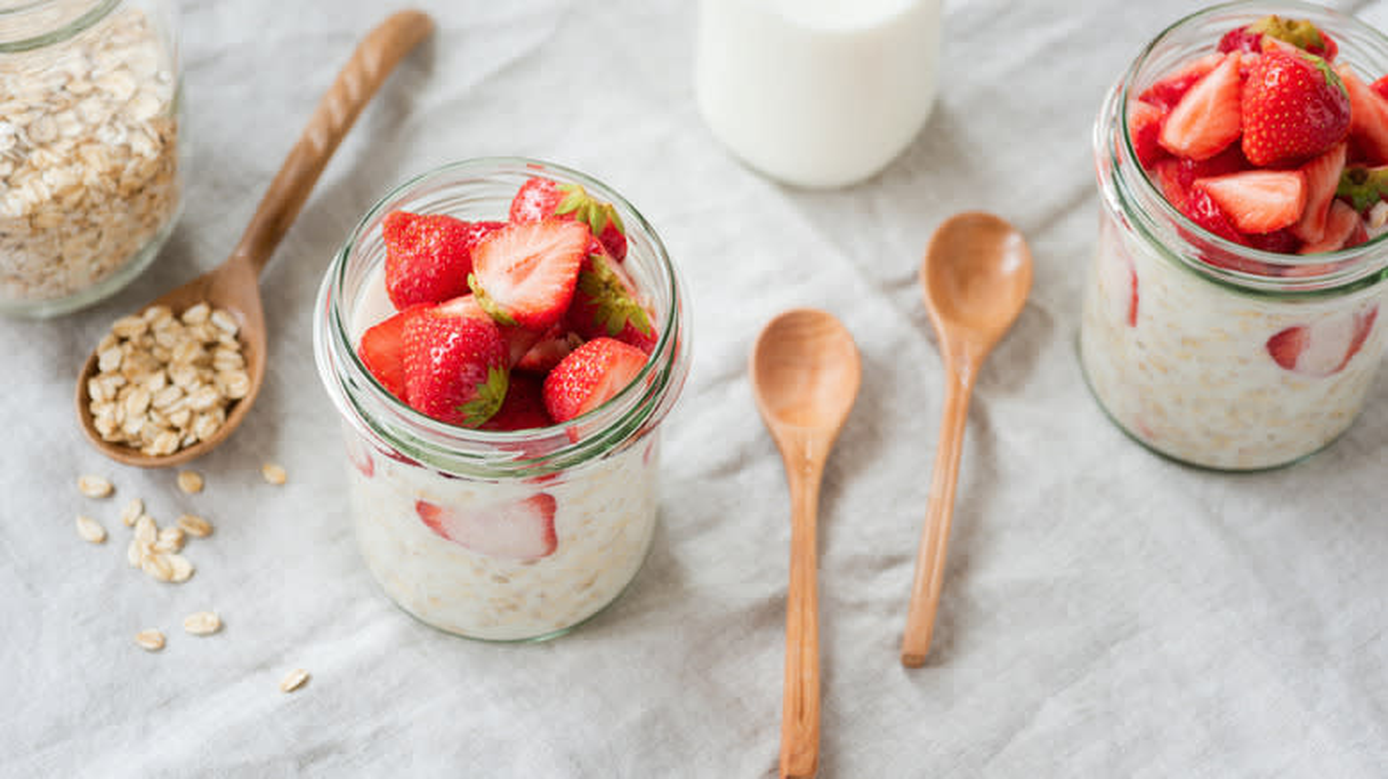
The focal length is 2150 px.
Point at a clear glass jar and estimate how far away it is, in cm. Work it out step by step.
Location: (484, 479)
Endpoints: (452, 166), (531, 639)
Size in the image = √((531 − 452)² + (639 − 166)²) = 480 px
True size ≈ 12.0 cm
Depth = focal length × true size ÷ size in the image = 2150 × 12.0 ÷ 480 = 53.8 cm
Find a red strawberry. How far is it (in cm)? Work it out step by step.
Location: (497, 527)
Endpoints: (420, 518), (557, 536)
Size in the image = √((557 − 420)² + (536 − 518)²) = 138 px
True size ≈ 3.4 cm
Depth = focal length × true size ÷ size in the image = 2150 × 3.4 ÷ 138 = 53.0 cm
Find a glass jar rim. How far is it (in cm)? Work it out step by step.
Location: (504, 445)
Endpoints: (319, 345), (685, 374)
Size in the image = √((685 − 319)² + (374 − 345)²) = 367 px
True size ≈ 8.7 cm
Depth = focal length × true size ÷ size in the image = 2150 × 8.7 ÷ 367 = 51.0 cm
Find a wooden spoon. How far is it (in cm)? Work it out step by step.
Location: (273, 228)
Endpoints: (127, 463), (404, 11)
Size in the image = √((404 − 127)² + (463 − 11)²) = 530 px
True size ≈ 16.0 cm
Depth = focal length × true size ÷ size in the image = 2150 × 16.0 ÷ 530 = 64.9 cm
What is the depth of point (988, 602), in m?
0.599
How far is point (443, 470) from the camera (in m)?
0.508
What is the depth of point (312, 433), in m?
0.623
